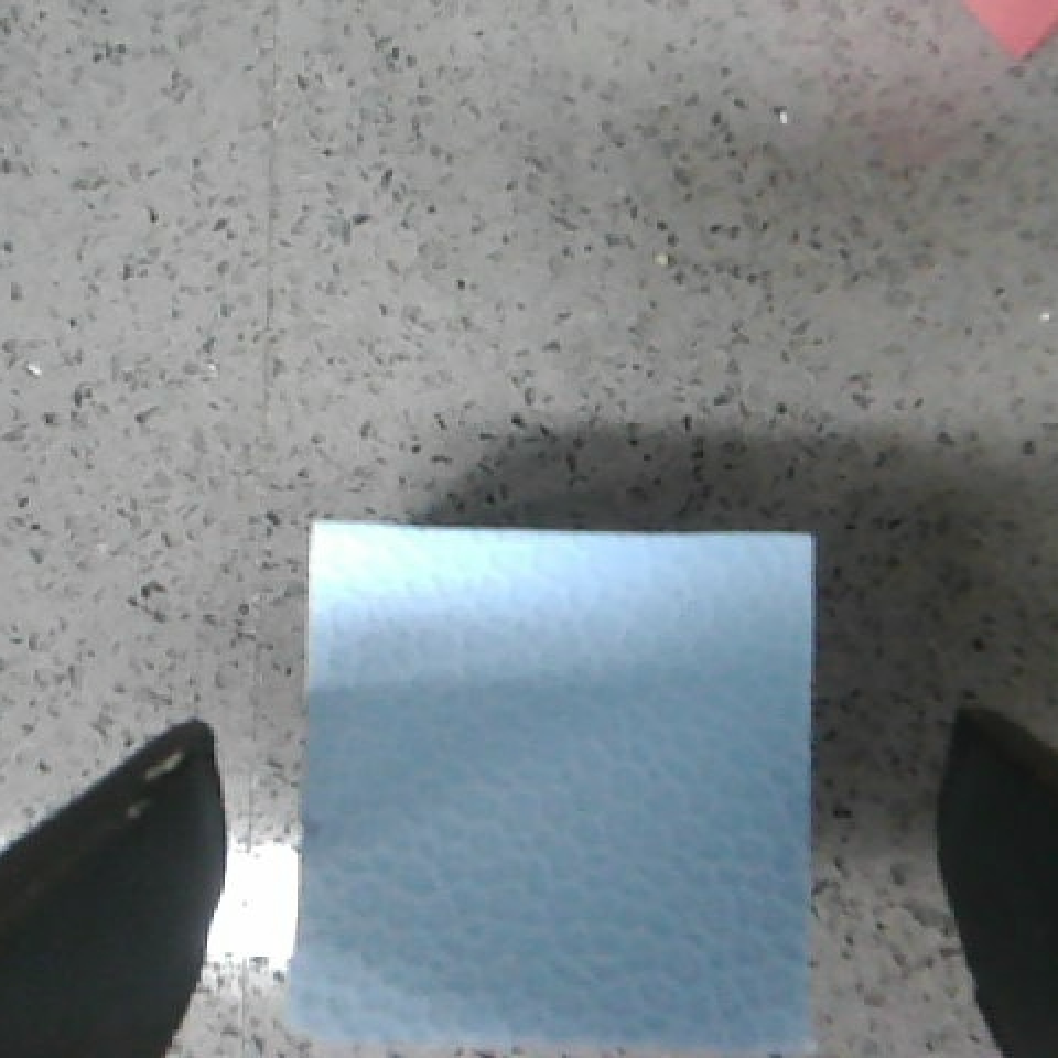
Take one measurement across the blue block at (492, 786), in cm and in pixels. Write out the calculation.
Physical size ~ 5.8 cm
Edge pixels: (308, 782), (808, 794)
Size in the image = sqrt((808 - 308)**2 + (794 - 782)**2) = 500 px
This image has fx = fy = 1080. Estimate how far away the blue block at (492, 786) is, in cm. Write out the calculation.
Distance = focal length * physical size / size in the image = 1080 * 5.8 / 500 = 12.5 cm
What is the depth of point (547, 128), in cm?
19.4
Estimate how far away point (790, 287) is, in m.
0.193
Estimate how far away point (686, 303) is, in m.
0.192
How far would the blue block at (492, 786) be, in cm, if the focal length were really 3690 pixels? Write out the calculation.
Distance = focal length * physical size / size in the image = 3690 * 5.8 / 500 = 42.8 cm
